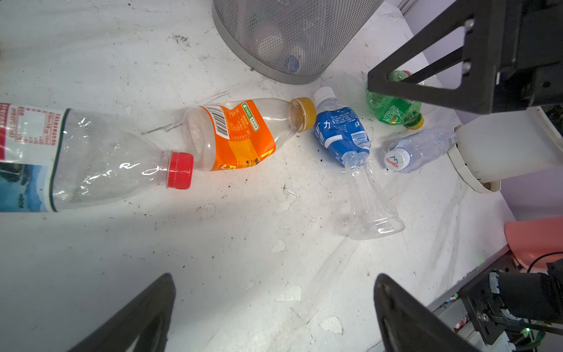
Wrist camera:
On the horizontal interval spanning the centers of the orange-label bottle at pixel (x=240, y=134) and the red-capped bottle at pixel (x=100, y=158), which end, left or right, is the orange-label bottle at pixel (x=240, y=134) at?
Right

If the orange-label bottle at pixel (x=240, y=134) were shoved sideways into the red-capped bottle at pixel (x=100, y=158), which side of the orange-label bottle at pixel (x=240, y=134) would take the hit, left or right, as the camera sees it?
Left

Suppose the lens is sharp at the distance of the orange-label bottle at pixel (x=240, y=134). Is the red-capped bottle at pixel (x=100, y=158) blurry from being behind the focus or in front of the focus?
In front of the focus

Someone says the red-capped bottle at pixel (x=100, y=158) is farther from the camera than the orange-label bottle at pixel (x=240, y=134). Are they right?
No

